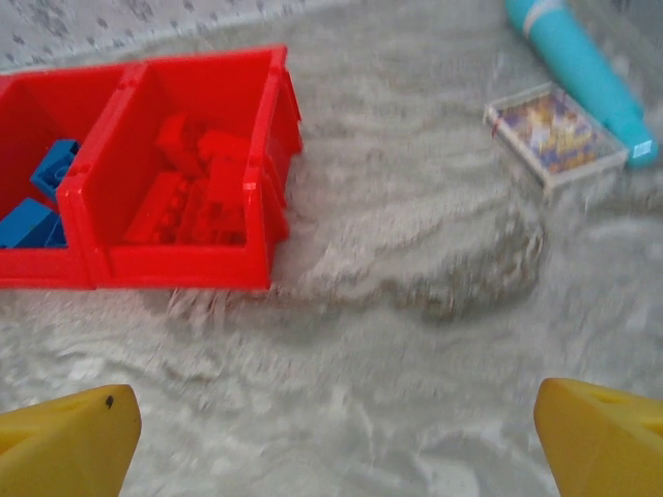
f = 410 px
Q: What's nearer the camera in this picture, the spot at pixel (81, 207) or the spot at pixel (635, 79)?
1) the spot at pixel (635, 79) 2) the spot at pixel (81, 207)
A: 2
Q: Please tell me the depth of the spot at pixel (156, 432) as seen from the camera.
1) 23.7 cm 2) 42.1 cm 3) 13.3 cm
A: 1
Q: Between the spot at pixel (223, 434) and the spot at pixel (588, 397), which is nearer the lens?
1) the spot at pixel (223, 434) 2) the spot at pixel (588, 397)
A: 2
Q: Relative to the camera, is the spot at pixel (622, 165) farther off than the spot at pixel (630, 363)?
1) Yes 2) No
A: 1
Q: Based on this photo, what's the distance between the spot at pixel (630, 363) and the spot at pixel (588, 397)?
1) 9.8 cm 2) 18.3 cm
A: 2
